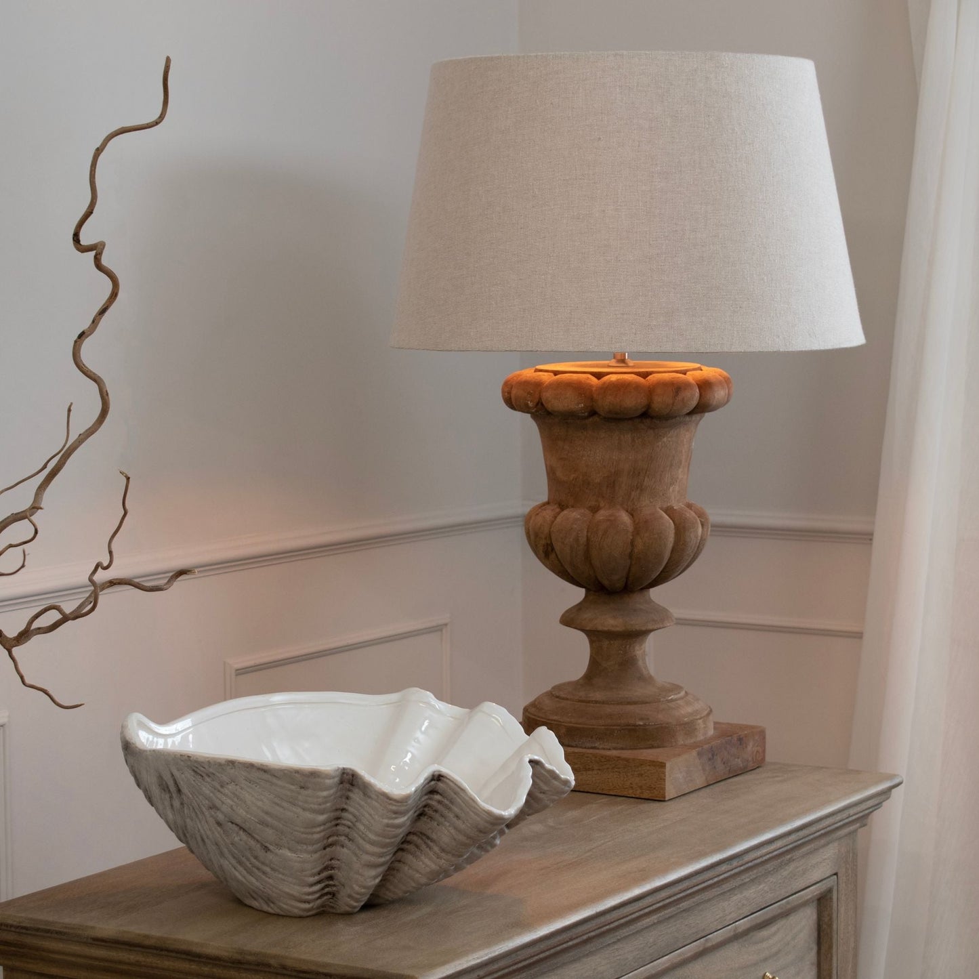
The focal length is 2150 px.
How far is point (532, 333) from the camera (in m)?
2.003
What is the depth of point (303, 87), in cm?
246.2
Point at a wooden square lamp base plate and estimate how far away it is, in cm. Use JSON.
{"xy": [670, 765], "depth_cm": 207.7}
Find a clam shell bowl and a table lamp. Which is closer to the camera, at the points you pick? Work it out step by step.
Clam shell bowl: at (342, 791), depth ≈ 168.8 cm
Table lamp: at (627, 275), depth ≈ 199.1 cm
Compare the depths: 168.8 < 199.1
Closer to the camera: clam shell bowl
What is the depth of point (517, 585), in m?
2.877
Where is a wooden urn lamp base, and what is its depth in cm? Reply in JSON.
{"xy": [620, 565], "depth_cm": 213.6}
